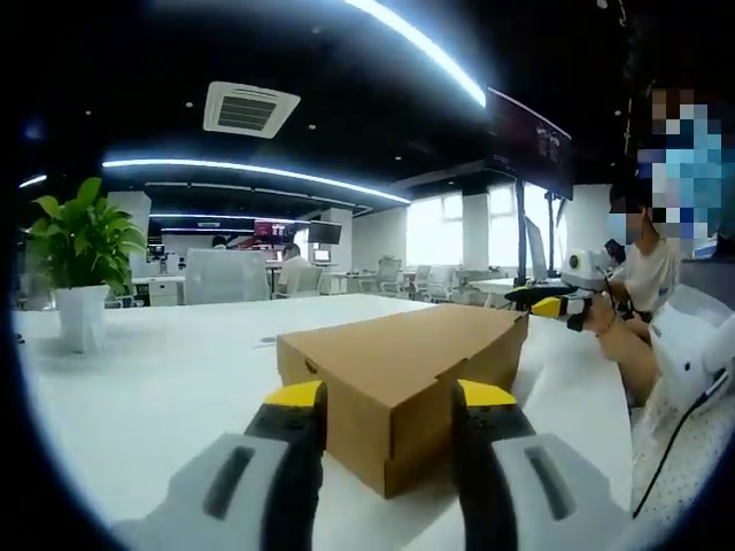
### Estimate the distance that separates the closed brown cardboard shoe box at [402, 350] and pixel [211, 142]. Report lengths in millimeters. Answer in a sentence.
A string stretched from the closed brown cardboard shoe box at [402, 350] to pixel [211, 142] would measure 3540 mm.

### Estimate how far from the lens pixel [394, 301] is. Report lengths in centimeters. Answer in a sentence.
From where the picture was taken, pixel [394, 301] is about 108.0 cm away.

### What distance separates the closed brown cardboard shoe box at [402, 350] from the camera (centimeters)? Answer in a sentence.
From the lens, the closed brown cardboard shoe box at [402, 350] is about 18.8 cm away.

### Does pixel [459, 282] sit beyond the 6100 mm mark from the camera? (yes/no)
No.

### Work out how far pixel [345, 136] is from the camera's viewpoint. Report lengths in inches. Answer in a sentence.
In this image, the depth of pixel [345, 136] is roughly 110.3 in.

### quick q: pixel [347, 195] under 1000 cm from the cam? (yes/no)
Yes.

